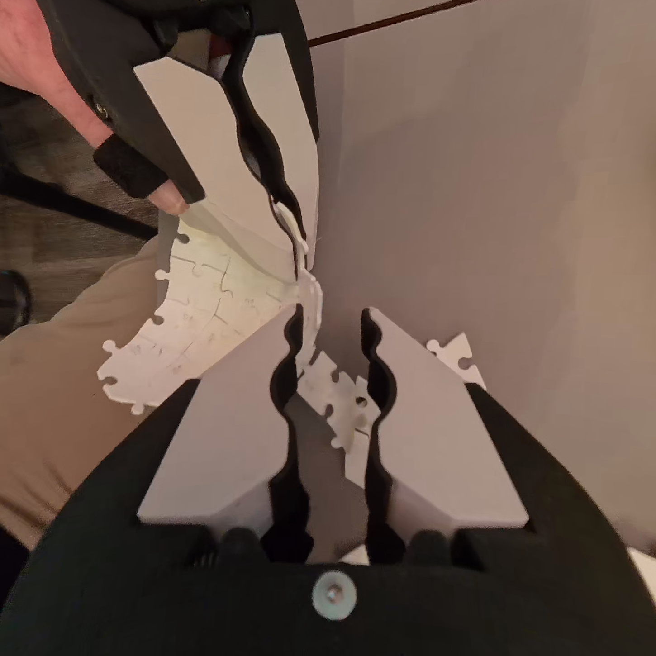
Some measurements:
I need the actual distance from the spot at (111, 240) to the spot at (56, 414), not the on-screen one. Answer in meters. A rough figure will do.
About 1.08 m, straight-line.

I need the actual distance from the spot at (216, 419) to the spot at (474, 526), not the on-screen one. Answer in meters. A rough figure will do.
About 0.06 m, straight-line.

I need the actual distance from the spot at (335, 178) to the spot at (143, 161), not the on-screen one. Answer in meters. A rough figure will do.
About 0.09 m, straight-line.

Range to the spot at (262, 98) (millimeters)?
Estimated at 146 mm.

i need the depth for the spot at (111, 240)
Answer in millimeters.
1204 mm from the camera.

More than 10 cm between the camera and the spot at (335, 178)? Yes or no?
yes

